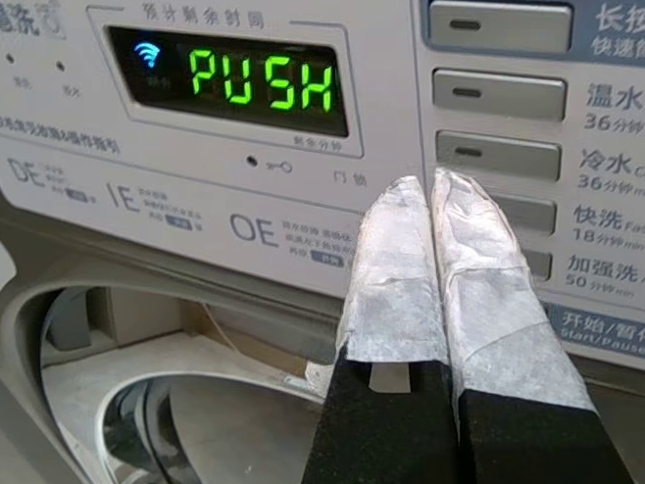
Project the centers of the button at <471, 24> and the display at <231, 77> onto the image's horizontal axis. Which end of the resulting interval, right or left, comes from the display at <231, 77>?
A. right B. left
B. left

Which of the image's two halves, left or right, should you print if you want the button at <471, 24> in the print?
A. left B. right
B. right

